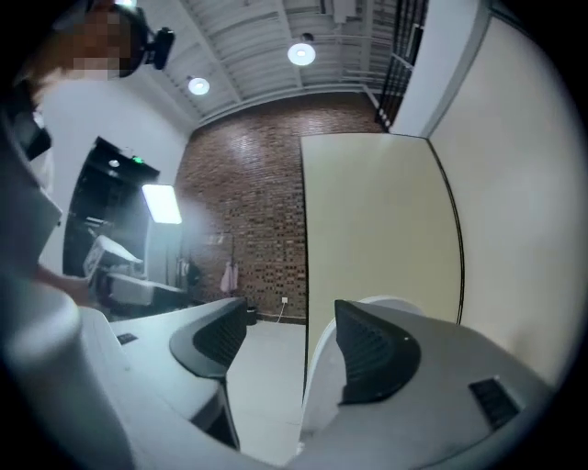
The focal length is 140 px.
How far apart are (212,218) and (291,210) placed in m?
1.626

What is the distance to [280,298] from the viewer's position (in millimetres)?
2054

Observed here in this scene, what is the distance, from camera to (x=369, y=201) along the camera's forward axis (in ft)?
1.989

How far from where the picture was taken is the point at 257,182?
252.3 centimetres

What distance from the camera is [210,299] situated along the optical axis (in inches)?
91.30

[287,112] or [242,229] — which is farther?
[287,112]

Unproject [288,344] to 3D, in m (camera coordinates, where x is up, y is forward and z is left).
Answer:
(-1.328, 1.377, 0.015)

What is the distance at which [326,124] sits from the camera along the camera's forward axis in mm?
2481

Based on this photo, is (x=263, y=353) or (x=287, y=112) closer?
(x=263, y=353)

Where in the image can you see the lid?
(317, 372)

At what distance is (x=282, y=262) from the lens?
214.8 cm

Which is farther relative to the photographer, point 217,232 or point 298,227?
point 217,232

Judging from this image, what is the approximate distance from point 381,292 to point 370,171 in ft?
1.955

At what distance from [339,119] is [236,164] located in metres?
2.461

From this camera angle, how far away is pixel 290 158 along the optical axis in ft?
8.119

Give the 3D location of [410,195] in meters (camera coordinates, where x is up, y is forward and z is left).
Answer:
(0.185, 0.561, -0.612)

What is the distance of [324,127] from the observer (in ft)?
8.123

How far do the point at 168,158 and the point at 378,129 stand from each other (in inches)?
207.89
